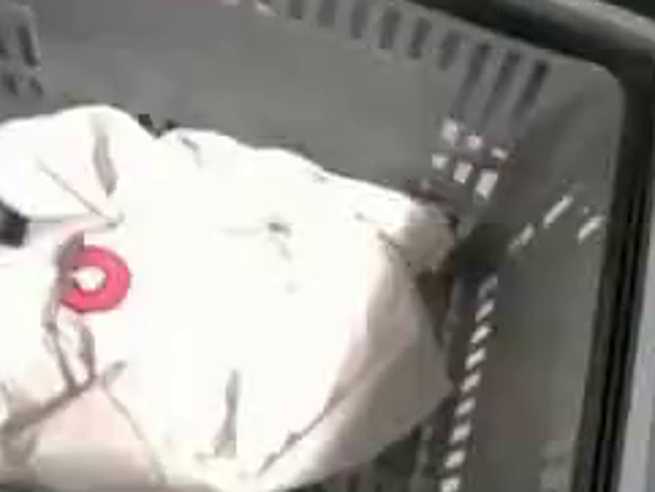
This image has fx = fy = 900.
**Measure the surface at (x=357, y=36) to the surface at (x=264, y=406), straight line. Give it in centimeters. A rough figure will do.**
20 centimeters

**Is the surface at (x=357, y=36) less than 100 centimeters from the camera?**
yes

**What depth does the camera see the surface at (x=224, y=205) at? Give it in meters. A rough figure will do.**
0.53 meters

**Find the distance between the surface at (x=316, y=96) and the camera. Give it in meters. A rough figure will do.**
0.52 meters

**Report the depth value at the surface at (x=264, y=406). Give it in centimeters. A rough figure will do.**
49 centimeters

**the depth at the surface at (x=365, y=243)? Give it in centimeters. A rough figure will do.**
52 centimeters

